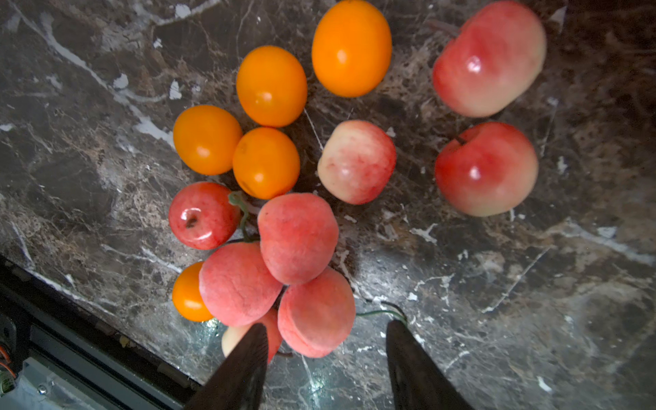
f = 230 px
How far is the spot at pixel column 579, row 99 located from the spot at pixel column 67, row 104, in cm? around 29.2 cm
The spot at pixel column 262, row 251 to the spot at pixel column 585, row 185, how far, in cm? around 15.3 cm
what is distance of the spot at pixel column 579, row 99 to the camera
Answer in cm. around 10.1 cm
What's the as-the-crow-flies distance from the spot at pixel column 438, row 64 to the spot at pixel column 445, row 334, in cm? around 13.4 cm
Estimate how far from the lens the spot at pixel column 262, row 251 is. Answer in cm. around 10.8 cm
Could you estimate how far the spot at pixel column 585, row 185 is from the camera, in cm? around 10.7 cm
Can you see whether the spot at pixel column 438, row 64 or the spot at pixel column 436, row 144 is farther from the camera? the spot at pixel column 436, row 144
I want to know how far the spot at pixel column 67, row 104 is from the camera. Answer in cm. around 15.5 cm
